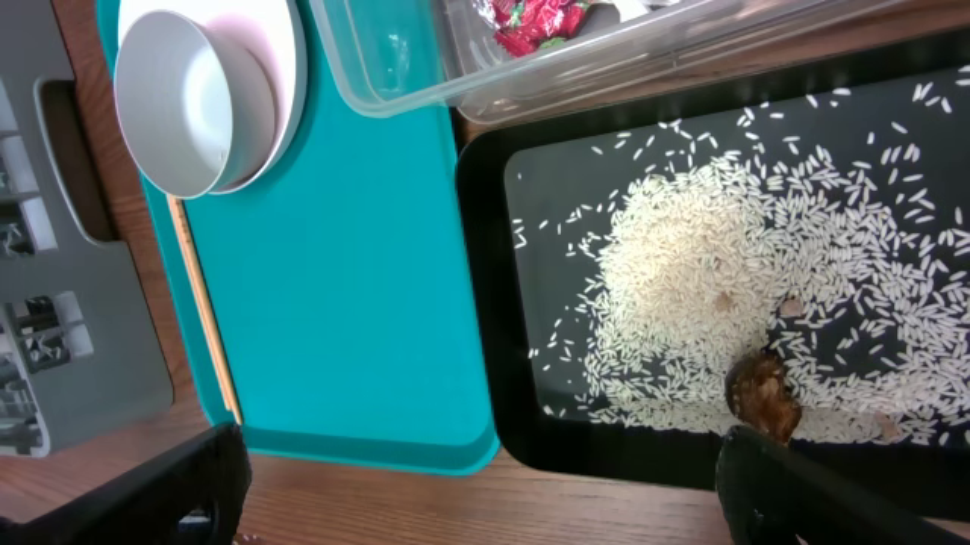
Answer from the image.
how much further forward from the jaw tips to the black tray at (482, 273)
187 mm

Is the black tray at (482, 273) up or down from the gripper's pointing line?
down

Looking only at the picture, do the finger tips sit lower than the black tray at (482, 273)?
yes

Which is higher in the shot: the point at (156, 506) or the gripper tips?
the gripper tips

